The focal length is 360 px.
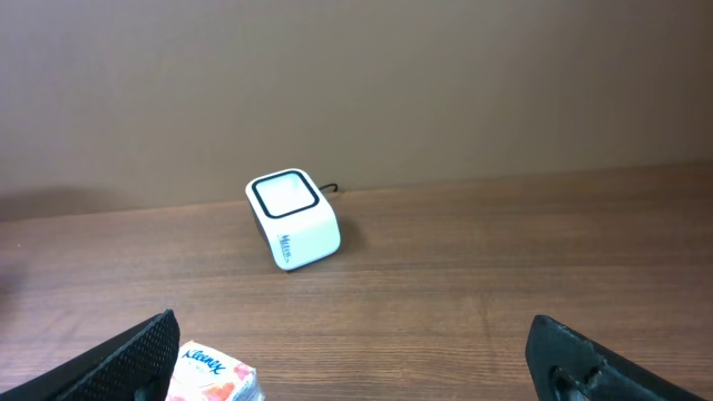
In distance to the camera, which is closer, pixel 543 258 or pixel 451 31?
pixel 543 258

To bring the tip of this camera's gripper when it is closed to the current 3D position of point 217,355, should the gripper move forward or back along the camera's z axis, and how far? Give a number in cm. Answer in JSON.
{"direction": "forward", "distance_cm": 10.1}

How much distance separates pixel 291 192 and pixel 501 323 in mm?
291

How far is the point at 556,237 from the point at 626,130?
26.7 centimetres

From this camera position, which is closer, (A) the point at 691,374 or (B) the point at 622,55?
(A) the point at 691,374

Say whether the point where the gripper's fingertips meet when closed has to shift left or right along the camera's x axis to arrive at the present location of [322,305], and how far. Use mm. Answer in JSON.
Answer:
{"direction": "left", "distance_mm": 32}

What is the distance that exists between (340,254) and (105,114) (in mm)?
491

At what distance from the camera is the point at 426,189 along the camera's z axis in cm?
60.9

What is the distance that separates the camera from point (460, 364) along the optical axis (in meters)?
0.296

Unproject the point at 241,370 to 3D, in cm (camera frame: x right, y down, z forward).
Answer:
(-5.8, 8.9, 18.7)

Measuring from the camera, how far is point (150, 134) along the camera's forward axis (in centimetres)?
62.9

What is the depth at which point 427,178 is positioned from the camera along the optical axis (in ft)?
2.053

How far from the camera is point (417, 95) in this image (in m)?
0.562

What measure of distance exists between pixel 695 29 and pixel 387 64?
16.58 inches

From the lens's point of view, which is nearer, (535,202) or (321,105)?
(535,202)

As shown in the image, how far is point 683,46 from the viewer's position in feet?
1.645

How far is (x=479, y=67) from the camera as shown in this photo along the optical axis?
536 millimetres

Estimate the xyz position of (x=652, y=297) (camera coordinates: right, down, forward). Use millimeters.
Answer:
(282, 92, 336)

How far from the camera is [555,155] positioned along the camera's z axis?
0.589m

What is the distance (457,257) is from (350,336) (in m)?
0.167

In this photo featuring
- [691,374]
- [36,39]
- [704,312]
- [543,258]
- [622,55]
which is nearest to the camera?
[691,374]

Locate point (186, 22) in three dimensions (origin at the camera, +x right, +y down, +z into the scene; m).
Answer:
(-0.251, -0.267, 0.541)

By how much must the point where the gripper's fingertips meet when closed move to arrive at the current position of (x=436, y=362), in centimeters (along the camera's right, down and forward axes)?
(7.0, 10.2, 20.6)

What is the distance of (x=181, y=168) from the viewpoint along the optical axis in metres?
0.655

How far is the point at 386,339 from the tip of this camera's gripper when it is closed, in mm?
255

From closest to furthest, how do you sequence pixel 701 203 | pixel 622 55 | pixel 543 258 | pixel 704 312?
pixel 704 312
pixel 543 258
pixel 701 203
pixel 622 55

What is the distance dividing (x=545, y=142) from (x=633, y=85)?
13.9 centimetres
